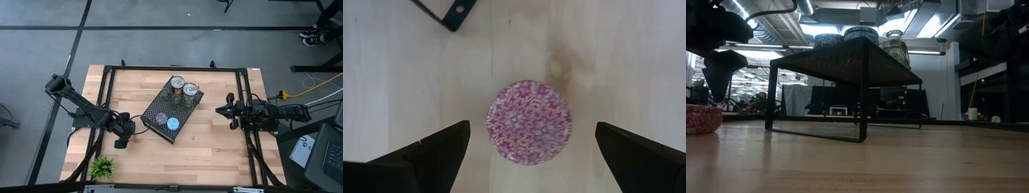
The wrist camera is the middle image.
the pink patterned round holder @ (529, 122) observed depth ... 12 cm
